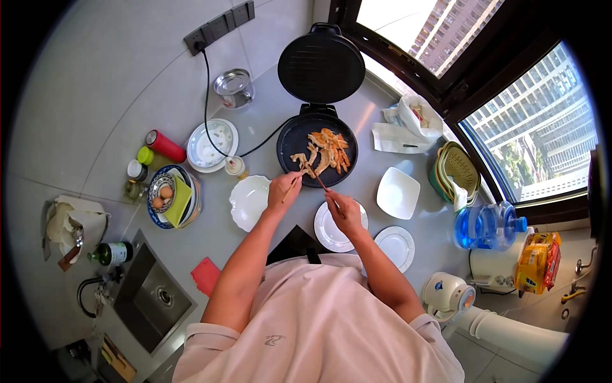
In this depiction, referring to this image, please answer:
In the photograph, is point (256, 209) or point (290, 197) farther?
point (256, 209)

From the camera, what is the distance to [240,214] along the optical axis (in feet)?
2.022

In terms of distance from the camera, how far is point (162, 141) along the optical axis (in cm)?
51.7

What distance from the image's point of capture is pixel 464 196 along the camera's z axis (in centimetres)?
53.0

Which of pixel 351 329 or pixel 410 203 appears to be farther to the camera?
pixel 410 203

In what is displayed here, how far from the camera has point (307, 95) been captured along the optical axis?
2.066 ft

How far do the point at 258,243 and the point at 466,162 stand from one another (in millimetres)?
844

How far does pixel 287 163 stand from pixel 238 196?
20.3cm

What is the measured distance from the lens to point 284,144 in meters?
0.678

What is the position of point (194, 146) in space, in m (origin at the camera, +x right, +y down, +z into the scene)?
(-0.427, -0.182, 0.656)

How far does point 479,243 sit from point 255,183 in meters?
0.960

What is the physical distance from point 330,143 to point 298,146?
11.3 cm

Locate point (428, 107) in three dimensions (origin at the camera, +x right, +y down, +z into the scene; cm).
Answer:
(49.4, -34.3, 61.6)

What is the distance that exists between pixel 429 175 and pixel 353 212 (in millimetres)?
455

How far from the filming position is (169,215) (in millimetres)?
551

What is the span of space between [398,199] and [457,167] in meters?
0.358

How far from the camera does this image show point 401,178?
63.5 cm

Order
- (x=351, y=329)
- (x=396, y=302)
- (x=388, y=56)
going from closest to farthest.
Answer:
(x=351, y=329) < (x=396, y=302) < (x=388, y=56)

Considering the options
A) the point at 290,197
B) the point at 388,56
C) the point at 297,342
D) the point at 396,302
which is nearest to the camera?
the point at 297,342

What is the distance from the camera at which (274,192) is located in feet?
1.684

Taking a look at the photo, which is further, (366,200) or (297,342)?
(366,200)

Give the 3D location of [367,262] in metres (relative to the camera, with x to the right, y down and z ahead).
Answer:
(0.162, 0.178, 0.468)

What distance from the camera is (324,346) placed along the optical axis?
20.4cm
